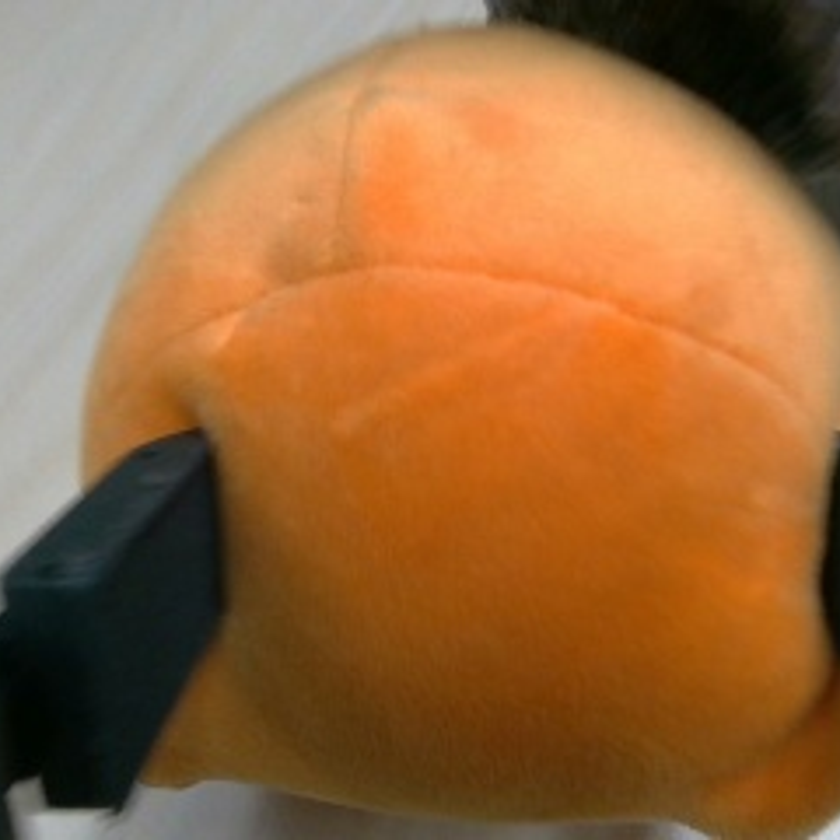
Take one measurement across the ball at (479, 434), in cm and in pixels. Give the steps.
Real size ≈ 8.8 cm
Opposite edges: (85, 434), (831, 434)
Size in the image = 831 - 85 = 746 px
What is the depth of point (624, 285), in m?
0.078
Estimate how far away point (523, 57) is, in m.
0.092
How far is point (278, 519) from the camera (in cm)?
8.1
